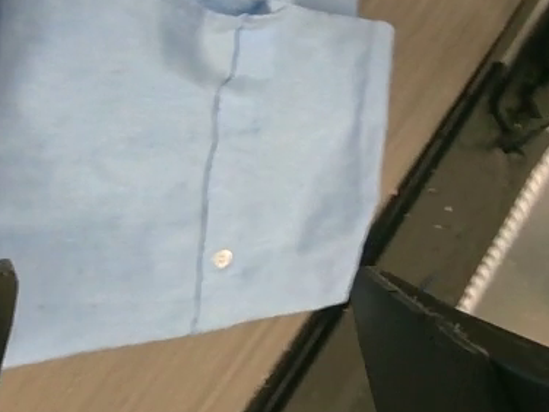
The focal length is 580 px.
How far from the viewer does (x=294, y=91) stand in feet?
1.116

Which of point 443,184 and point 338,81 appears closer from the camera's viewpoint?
point 338,81

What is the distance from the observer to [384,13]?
0.428 m

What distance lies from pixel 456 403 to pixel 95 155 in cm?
22.1

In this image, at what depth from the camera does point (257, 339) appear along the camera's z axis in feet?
1.284

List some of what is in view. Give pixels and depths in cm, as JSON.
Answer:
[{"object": "white button", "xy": [224, 260], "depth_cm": 33.2}]

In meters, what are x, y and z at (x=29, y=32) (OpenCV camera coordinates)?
(-0.110, -0.078, 0.246)

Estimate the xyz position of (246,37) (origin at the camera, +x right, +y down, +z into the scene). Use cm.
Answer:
(-1.5, -8.9, 30.4)

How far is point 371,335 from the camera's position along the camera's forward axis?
139mm

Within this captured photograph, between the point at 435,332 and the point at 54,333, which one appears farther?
the point at 54,333

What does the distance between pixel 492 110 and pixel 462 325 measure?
44.6cm

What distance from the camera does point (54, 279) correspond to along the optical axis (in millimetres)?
283

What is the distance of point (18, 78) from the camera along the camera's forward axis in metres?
0.250

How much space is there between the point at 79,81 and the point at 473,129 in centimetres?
35.4

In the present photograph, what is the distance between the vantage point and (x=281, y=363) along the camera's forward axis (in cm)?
40.8

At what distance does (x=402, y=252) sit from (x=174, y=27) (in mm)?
272

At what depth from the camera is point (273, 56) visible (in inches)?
12.50

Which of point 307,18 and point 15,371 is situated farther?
point 307,18
